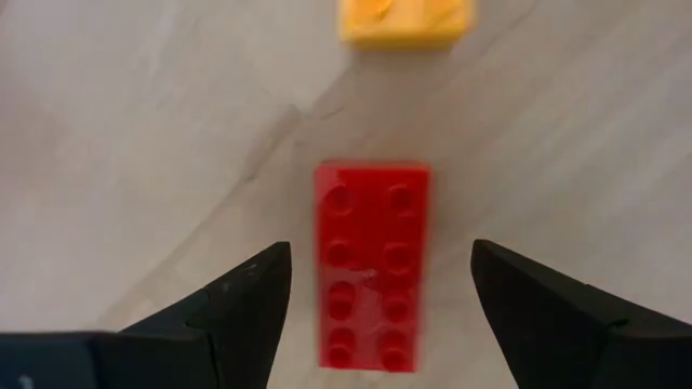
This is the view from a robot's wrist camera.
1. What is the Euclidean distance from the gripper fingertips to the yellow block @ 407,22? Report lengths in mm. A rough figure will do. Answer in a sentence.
The fingertips are 67 mm from the yellow block @ 407,22.
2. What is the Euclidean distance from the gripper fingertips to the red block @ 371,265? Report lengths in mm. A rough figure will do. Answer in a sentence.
The fingertips are 15 mm from the red block @ 371,265.
